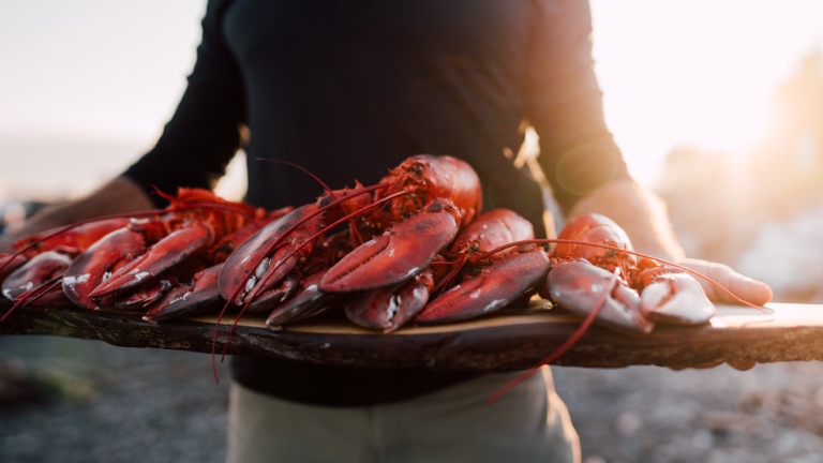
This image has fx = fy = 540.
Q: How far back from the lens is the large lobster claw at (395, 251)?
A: ~495 millimetres.
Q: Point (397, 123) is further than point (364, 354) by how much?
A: ~281 millimetres.
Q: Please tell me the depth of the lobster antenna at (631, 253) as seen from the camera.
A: ~552 millimetres.
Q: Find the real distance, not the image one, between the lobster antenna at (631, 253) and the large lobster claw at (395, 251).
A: ~244 millimetres.
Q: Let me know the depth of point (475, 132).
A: ~801 millimetres.
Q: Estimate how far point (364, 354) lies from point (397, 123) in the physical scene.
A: ~389 millimetres.
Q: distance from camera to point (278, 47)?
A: ~797 millimetres.
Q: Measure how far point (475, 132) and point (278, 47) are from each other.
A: ~314 millimetres.
